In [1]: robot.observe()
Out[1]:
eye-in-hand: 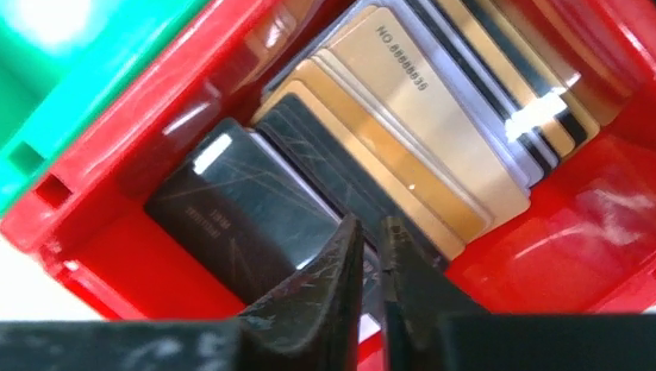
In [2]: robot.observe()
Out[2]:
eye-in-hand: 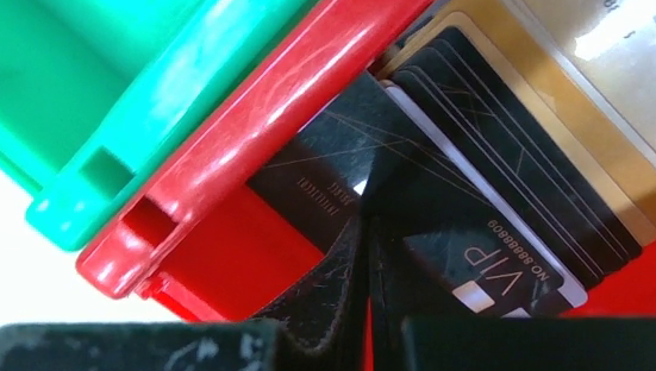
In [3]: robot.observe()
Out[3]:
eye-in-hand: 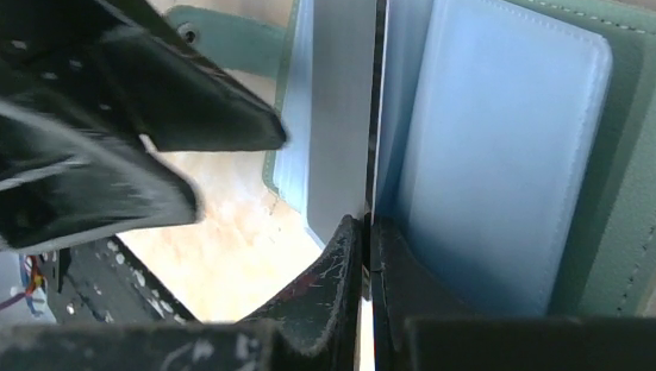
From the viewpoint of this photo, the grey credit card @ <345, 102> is 0.148m away.
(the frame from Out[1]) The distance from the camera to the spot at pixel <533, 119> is 0.169m.
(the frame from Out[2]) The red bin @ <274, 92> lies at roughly 0.086m from the camera.
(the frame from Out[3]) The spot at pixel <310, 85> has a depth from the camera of 0.171m.
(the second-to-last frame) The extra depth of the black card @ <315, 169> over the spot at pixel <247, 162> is 0.042m.
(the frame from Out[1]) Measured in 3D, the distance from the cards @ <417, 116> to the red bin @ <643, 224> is 0.077m.
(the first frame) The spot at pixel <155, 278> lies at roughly 0.182m from the camera.
